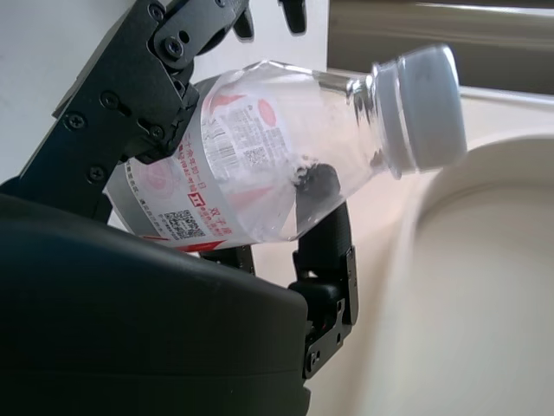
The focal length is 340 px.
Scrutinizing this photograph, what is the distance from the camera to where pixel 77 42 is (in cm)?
23.0

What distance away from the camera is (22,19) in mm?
193
